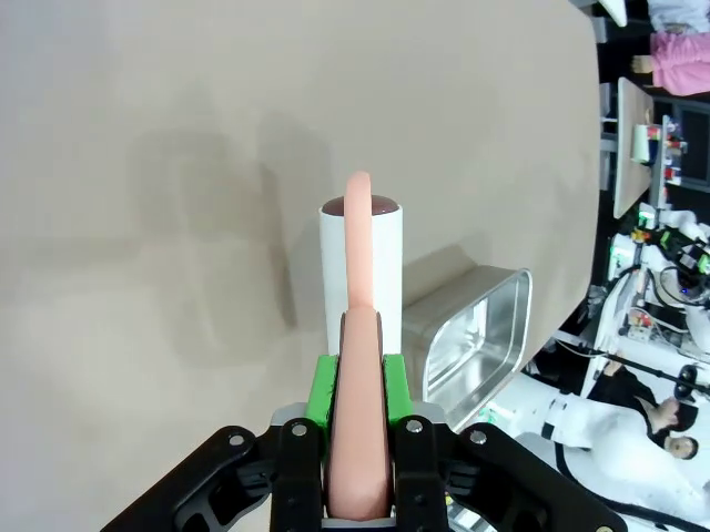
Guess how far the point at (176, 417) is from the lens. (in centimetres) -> 22.3 centimeters.
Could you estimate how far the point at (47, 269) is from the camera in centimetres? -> 15.8 centimeters.
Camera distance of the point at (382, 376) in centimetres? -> 13.2 centimeters.
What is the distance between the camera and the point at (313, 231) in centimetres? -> 26.5 centimeters.
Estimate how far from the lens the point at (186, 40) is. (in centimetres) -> 17.9 centimeters.
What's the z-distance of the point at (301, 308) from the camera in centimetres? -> 27.2 centimeters.
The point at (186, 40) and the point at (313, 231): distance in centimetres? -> 14.5 centimeters.
